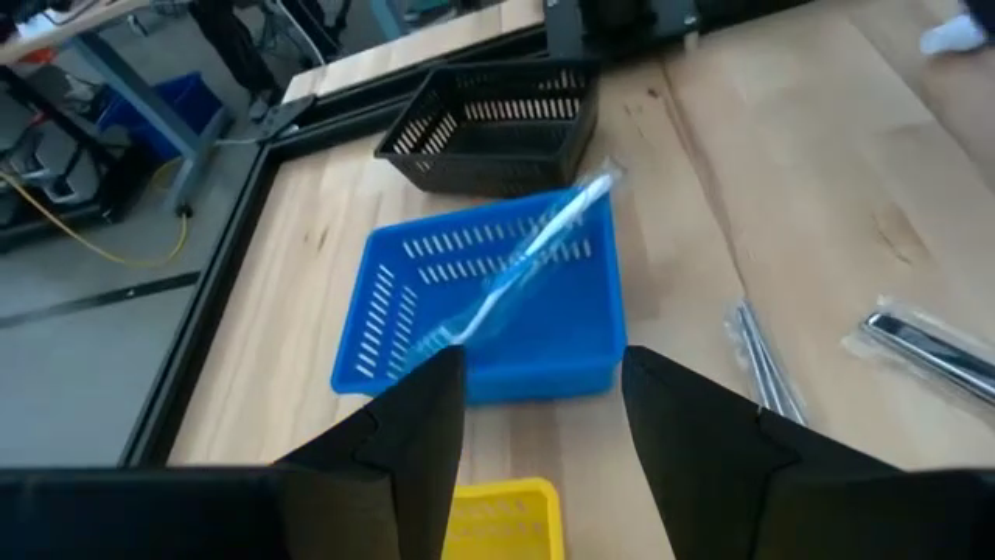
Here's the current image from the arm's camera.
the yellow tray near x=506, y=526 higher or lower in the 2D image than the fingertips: Lower.
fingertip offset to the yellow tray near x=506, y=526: Left by 1 centimetre; down by 13 centimetres; forward by 8 centimetres.
